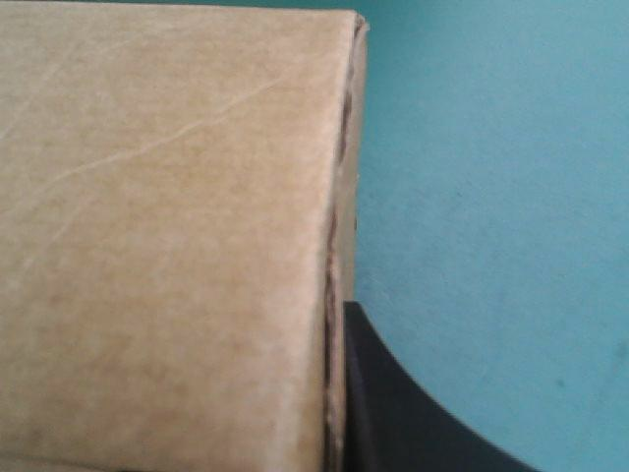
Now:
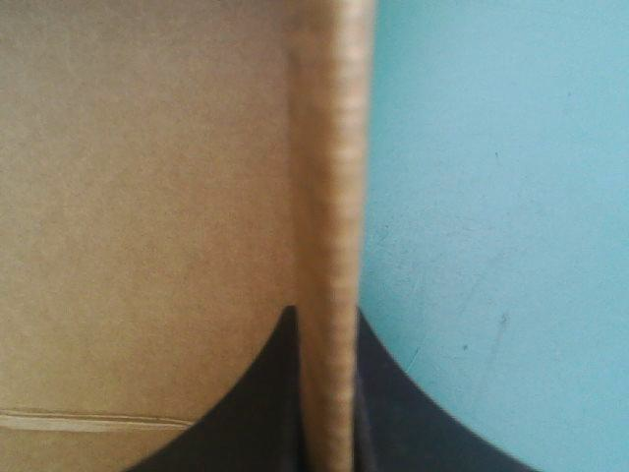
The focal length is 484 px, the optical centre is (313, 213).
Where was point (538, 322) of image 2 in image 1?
out of view
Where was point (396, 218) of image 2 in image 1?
[474, 185]
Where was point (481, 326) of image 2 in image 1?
[587, 358]
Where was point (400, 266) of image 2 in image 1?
[474, 254]
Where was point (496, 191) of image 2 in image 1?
[622, 169]
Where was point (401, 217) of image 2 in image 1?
[482, 185]
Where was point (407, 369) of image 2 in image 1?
[472, 406]
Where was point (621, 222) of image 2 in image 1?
out of view
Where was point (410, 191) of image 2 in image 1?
[498, 150]
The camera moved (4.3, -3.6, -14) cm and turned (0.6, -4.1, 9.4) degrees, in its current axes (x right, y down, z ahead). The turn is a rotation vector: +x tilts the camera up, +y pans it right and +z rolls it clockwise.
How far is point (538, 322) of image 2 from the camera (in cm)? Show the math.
Same point in image 1: out of view, so can't triangulate
Depth by eye: about 38.6 cm
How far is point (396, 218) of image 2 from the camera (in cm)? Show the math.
Same point in image 1: (474, 185)
Lens distortion: small
Corrected for the turn = (474, 185) rotated by (-0.6, 4.1, -9.4) degrees = (507, 160)
Parallax in x = 507 - 396 = 111 px
Pixels from centre = 507 - 313 = 194 px
Depth = (focal length * move right - pixels from centre * move ahead) / parallax = (484 * 4.3 - 194 * (-14)) / 111 = (2081.2 - (-2716)) / 111 = 4797.2 / 111 = 43.2 cm
